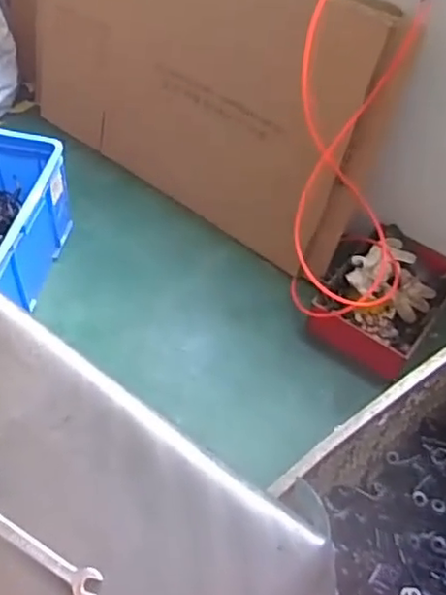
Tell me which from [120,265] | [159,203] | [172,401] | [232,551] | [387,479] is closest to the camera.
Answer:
[232,551]

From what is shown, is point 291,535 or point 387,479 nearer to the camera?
point 291,535

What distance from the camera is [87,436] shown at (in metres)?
0.615

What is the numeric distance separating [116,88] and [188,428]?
1.067 metres

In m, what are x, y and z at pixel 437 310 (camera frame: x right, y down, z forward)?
(0.547, 0.030, 1.616)

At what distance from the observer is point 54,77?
201.5cm

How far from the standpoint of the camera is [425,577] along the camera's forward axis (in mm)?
1183

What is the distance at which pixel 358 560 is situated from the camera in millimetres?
1176

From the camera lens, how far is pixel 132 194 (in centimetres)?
195.5

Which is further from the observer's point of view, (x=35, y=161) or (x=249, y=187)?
(x=249, y=187)

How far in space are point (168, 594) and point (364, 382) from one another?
1.050 meters

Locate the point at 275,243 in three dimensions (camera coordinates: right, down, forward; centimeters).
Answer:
(15.2, -15.8, 179.4)

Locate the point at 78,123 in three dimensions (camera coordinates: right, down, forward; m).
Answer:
(-0.486, -0.582, 2.027)

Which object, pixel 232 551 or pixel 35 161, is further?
pixel 35 161

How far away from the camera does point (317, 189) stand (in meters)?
1.504

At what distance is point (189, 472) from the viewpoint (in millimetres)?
596

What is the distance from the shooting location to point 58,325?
5.323 ft

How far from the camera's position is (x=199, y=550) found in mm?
554

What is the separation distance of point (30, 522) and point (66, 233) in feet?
4.252

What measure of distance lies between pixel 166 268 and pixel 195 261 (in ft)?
0.292

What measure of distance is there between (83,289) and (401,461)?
92.4 centimetres

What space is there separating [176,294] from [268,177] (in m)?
0.420

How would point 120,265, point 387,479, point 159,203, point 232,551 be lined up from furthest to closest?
point 159,203, point 120,265, point 387,479, point 232,551
